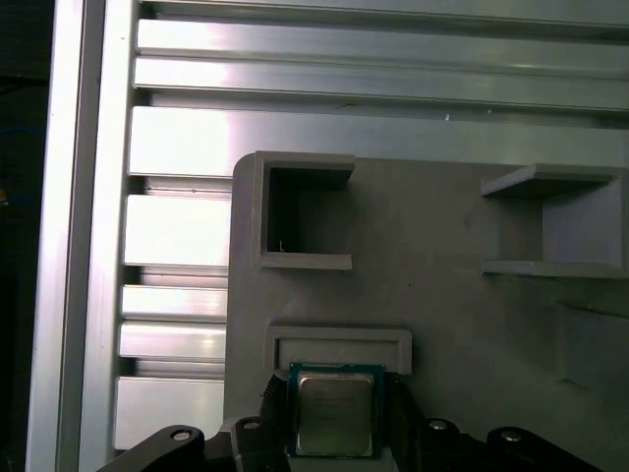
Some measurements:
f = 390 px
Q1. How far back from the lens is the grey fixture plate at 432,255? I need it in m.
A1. About 0.167 metres.

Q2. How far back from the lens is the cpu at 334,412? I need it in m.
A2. About 0.149 metres.

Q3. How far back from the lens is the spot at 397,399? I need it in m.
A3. About 0.132 metres.

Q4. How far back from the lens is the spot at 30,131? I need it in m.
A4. About 1.021 metres.

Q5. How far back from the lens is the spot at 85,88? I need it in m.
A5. About 0.173 metres.

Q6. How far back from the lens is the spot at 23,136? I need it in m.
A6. About 1.020 metres.

